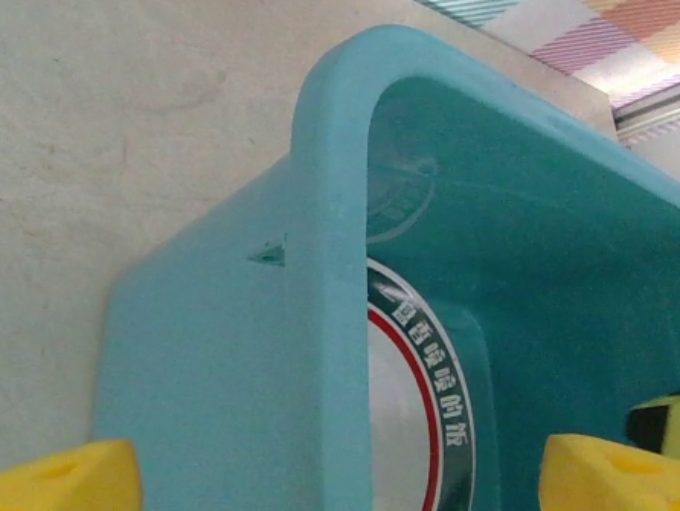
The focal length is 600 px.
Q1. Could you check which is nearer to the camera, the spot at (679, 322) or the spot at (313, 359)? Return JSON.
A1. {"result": "spot at (313, 359)"}

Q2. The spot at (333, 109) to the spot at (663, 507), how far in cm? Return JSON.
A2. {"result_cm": 9.7}

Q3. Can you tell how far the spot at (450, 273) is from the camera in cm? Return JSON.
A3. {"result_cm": 38.1}

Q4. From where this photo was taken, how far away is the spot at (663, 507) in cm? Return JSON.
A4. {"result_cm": 6.8}

